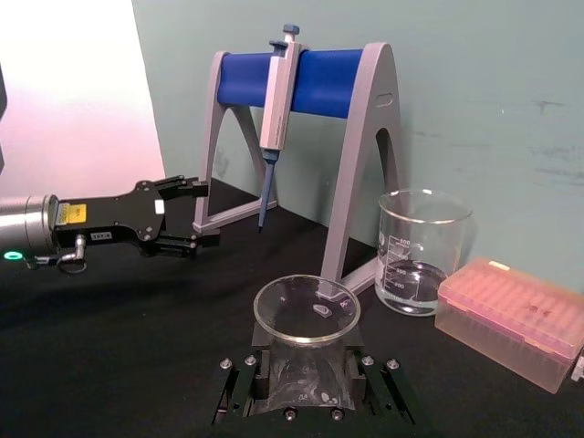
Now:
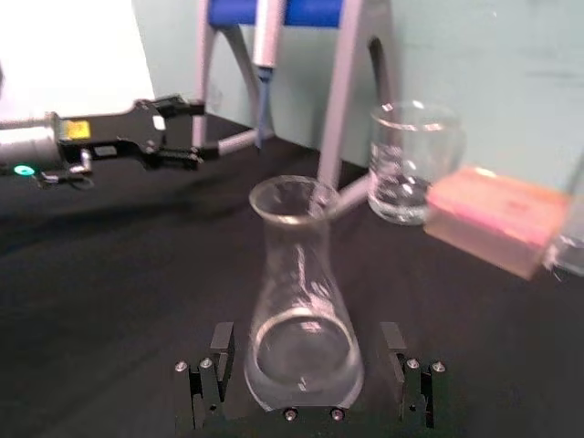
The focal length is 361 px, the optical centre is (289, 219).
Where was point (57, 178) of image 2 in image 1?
[47, 259]
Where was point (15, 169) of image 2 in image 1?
[4, 254]
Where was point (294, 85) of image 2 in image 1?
[299, 159]
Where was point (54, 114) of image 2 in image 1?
[52, 197]
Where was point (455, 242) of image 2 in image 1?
[470, 342]
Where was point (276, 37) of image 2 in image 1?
[283, 122]
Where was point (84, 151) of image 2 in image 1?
[78, 237]
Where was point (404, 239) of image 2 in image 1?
[414, 336]
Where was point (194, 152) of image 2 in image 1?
[194, 240]
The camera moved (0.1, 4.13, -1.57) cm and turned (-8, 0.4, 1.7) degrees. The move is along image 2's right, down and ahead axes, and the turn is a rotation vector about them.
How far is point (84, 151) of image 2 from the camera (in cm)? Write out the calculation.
In image 1: (78, 237)
Lens distortion: small
Corrected for the turn = (78, 237) rotated by (8, -0.4, -1.7) degrees = (74, 193)
Parallax in y = 193 − 151 = 42 px
Pixels from centre = 193 − 219 = -26 px
Depth = (focal length × move down − pixels from centre × move ahead) / parallax = (361 × 4.13 − (-26) × (-1.57)) / 42 = (1490.93 − 40.82) / 42 = 1450.11 / 42 = 34.5 cm
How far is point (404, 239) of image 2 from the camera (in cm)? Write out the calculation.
In image 1: (414, 336)
Lens distortion: small
Corrected for the turn = (414, 336) rotated by (8, -0.4, -1.7) degrees = (410, 279)
Parallax in y = 279 − 239 = 40 px
Pixels from centre = 279 − 219 = 60 px
Depth = (focal length × move down − pixels from centre × move ahead) / parallax = (361 × 4.13 − 60 × (-1.57)) / 40 = (1490.93 − (-94.2)) / 40 = 1585.13 / 40 = 39.6 cm
